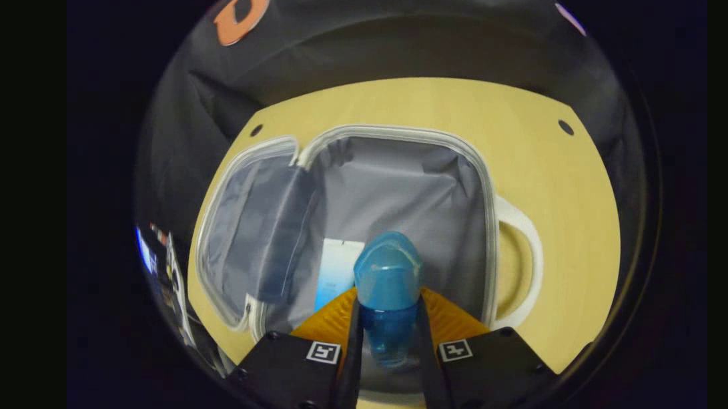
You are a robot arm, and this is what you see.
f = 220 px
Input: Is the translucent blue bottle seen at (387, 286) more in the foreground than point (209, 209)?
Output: yes
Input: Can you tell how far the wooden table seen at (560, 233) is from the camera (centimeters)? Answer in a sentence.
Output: Measured from the camera, the wooden table seen at (560, 233) is 20.9cm away.
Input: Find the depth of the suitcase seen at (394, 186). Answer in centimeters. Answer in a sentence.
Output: Along the camera's viewing axis, the suitcase seen at (394, 186) is 28.5cm out.
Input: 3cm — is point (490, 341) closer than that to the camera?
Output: no
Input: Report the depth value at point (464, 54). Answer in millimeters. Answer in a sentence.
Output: The camera sees point (464, 54) at a depth of 380mm.
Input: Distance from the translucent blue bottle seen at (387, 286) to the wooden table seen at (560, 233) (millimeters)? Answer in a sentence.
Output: Between the wooden table seen at (560, 233) and the translucent blue bottle seen at (387, 286), the distance is 281mm.
